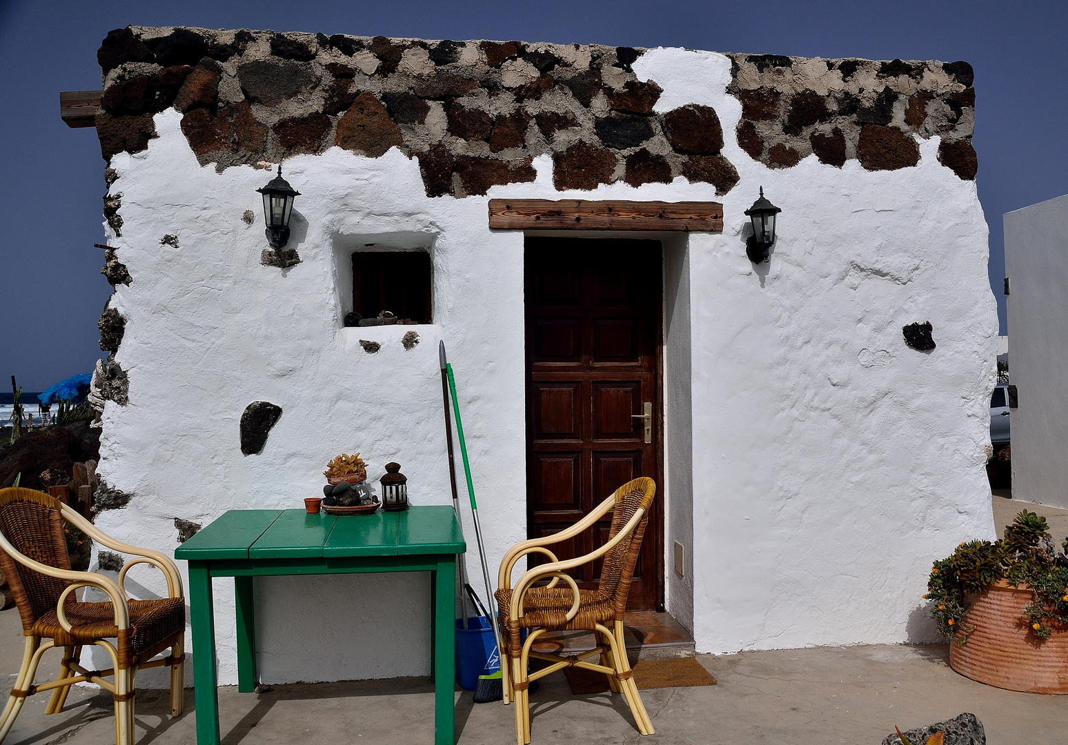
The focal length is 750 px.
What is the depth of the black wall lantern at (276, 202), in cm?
320.1
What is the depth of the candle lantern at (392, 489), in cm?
321.1
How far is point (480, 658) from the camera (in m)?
3.121
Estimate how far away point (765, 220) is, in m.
3.482
